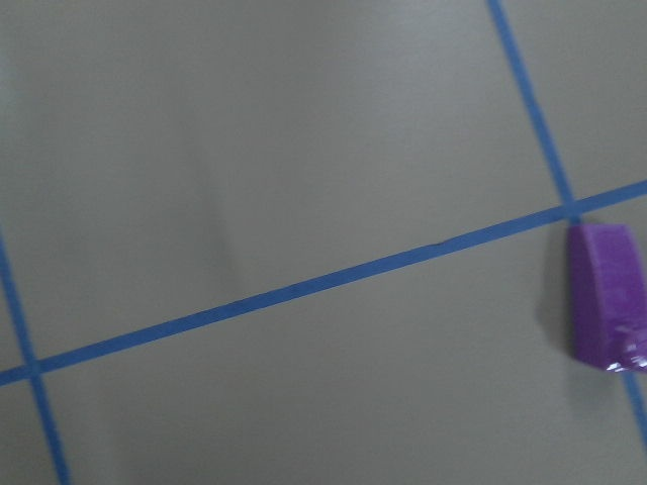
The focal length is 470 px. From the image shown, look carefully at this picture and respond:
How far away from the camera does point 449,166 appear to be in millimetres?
336

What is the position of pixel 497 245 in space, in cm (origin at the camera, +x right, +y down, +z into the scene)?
(12.3, 0.0, 33.3)

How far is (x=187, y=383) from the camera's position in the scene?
0.334 meters

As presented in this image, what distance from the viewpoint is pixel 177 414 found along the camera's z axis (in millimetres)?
334

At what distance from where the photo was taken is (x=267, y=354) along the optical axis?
332 millimetres

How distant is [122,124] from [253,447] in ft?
0.821

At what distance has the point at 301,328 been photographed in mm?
333

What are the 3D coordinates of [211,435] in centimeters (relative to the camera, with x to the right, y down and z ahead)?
(-7.9, 13.5, 33.2)

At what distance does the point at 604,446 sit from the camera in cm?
32.4

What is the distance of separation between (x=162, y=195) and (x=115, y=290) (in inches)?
3.01

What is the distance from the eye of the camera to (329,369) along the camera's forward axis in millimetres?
331

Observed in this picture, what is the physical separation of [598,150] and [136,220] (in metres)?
0.336

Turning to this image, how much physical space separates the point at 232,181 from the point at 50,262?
0.477 feet

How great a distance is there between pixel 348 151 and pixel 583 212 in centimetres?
17.2

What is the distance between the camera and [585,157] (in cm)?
33.5

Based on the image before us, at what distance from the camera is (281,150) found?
1.116 feet

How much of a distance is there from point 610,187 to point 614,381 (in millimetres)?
136

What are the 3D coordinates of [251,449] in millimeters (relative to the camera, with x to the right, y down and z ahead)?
(-51, 143, 331)
